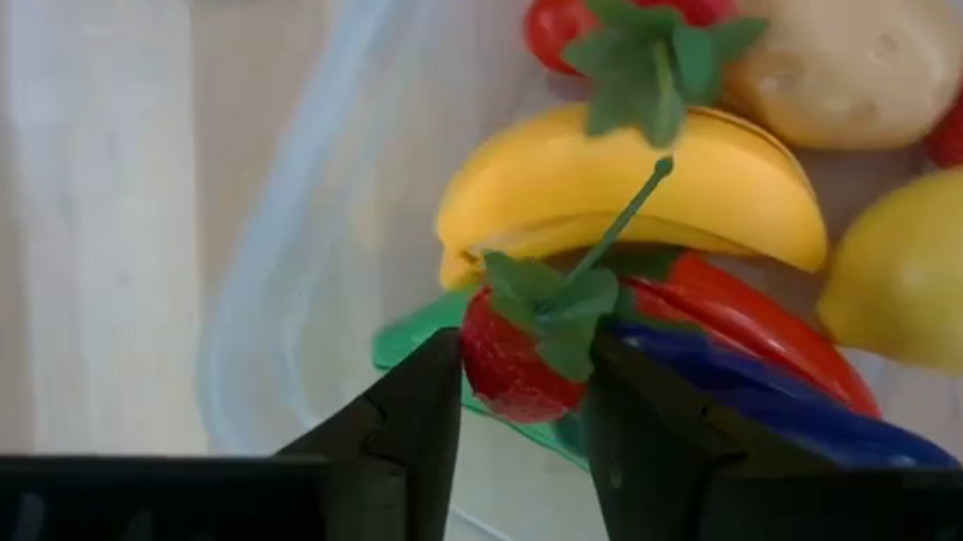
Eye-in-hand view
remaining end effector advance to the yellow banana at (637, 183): 0.019 metres
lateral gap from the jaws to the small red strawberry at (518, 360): 0.002 metres left
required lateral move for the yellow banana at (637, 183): right
